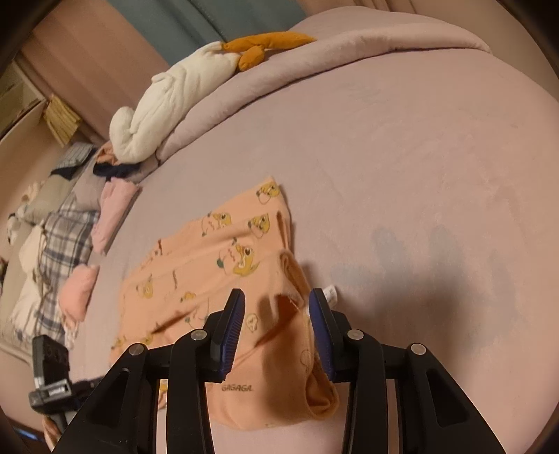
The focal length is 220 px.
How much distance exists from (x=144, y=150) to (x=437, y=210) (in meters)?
0.720

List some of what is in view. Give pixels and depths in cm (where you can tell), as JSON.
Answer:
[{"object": "rolled duvet", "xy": [314, 59], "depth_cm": 36.4}, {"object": "plaid cloth", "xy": [63, 238]}]

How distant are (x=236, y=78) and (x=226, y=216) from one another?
46.8 cm

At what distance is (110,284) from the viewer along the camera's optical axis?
15.76 inches

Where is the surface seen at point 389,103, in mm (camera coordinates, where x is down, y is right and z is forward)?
(-196, 157, 238)

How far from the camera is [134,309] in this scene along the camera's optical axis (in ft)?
0.860

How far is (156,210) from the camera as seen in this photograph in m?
0.426

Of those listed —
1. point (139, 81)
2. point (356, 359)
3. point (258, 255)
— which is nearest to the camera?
point (356, 359)

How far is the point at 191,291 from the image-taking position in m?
0.225

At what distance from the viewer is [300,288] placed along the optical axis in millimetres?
159

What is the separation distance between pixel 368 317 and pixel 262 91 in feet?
1.714

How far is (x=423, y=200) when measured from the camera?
156 mm

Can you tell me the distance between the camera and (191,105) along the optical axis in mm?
518

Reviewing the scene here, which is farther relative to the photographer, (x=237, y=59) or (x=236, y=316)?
(x=237, y=59)

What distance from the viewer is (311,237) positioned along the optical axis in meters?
0.196

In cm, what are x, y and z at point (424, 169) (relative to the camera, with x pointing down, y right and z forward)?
(-6.7, 13.9, 16.7)

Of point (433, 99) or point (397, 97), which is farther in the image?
point (397, 97)

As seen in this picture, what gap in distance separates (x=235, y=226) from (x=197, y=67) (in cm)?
61.2
